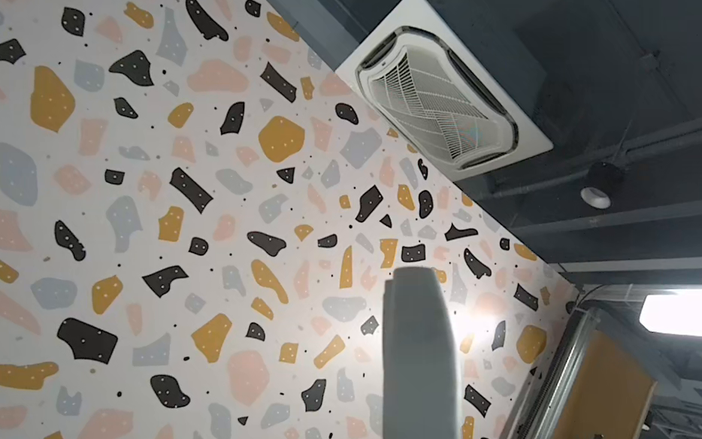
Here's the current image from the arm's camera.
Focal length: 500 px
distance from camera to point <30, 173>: 579 mm.
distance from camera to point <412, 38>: 2362 mm.
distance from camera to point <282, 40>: 727 mm.
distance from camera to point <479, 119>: 2516 mm.
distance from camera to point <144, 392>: 593 mm.
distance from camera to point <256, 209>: 680 mm.
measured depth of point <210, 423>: 614 mm.
